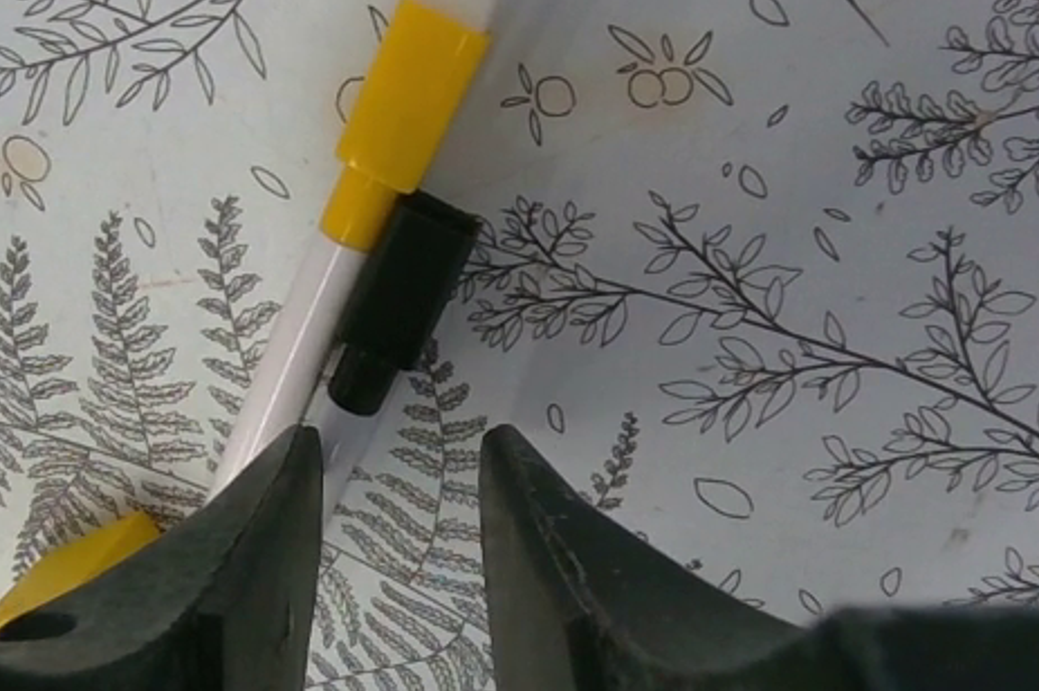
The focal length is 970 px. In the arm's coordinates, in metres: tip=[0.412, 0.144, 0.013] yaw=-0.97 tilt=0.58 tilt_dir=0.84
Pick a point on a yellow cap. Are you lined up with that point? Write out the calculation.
Yellow cap: pixel (431, 54)
Going straight down, the gripper lands at: (409, 418)
Error right in the image ≈ 0.005 m
Error up in the image ≈ 0.057 m
Image right, in the arm's axes = (cos(yaw), sin(yaw)) = (cos(-0.97), sin(-0.97)) = (0.565, -0.825)
Image up, in the arm's axes = (-sin(yaw), cos(yaw)) = (0.825, 0.565)
Move = error right × image right + error up × image up = 0.005 × (0.565, -0.825) + 0.057 × (0.825, 0.565) = (0.050, 0.028) m
Goal = tip + move = (0.412, 0.144) + (0.050, 0.028) = (0.462, 0.172) m
Length of the move = √(0.050² + 0.028²) = 0.057 m
Lined up (within 0.02 m)? 0.057 ≥ 0.02, so no
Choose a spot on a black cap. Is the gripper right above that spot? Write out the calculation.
Black cap: pixel (411, 270)
Going straight down, the gripper lands at: (409, 418)
Error right in the image ≈ 0.002 m
Error up in the image ≈ 0.028 m
Image right, in the arm's axes = (cos(yaw), sin(yaw)) = (cos(-0.97), sin(-0.97)) = (0.565, -0.825)
Image up, in the arm's axes = (-sin(yaw), cos(yaw)) = (0.825, 0.565)
Move = error right × image right + error up × image up = 0.002 × (0.565, -0.825) + 0.028 × (0.825, 0.565) = (0.024, 0.014) m
Goal = tip + move = (0.412, 0.144) + (0.024, 0.014) = (0.436, 0.158) m
Length of the move = √(0.024² + 0.014²) = 0.028 m
Lined up (within 0.02 m)? 0.028 ≥ 0.02, so no
